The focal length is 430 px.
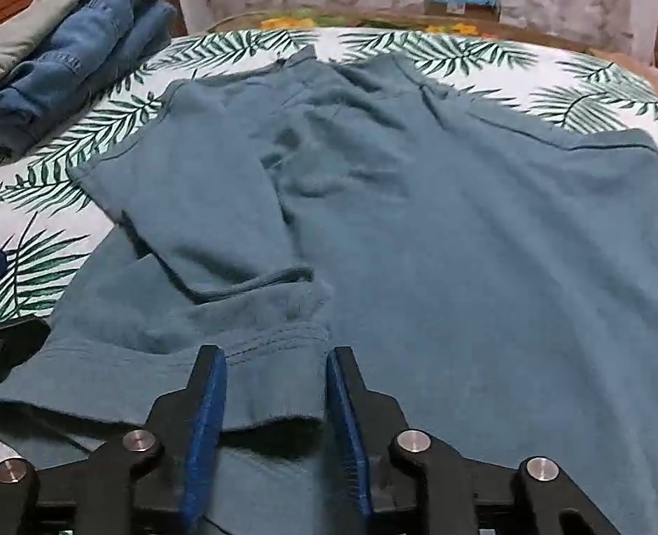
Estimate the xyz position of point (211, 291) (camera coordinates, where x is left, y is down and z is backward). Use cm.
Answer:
(4.4, 0.9, -16.1)

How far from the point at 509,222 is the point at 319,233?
0.264 feet

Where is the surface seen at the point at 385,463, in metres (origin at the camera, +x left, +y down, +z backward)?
(-0.011, 0.037, -0.077)

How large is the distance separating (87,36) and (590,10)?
1.945 metres

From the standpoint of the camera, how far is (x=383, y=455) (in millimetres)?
79

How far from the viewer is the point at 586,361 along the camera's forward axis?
0.407 ft

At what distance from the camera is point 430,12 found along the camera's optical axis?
1570 millimetres

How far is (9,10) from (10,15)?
1.1cm

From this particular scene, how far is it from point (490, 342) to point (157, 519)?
0.112 metres

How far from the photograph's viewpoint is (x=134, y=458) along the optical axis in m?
0.069

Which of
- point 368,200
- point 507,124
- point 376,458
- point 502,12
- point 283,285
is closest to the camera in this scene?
point 376,458

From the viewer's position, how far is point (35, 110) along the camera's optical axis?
0.284m

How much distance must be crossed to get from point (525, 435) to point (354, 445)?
6.3cm

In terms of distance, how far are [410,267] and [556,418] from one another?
0.253 feet

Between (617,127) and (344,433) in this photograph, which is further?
(617,127)

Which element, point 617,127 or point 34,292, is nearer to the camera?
point 34,292

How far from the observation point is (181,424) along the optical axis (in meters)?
0.083

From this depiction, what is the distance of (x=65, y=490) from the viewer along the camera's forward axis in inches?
2.41

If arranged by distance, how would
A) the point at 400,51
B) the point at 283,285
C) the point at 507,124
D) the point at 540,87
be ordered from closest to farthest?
the point at 283,285, the point at 507,124, the point at 540,87, the point at 400,51

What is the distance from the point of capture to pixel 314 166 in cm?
21.2

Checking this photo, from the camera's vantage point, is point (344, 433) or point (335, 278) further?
point (335, 278)

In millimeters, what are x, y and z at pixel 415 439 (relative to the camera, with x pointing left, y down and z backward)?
(-17, 33, -80)

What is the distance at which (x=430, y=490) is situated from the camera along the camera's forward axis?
0.219 feet
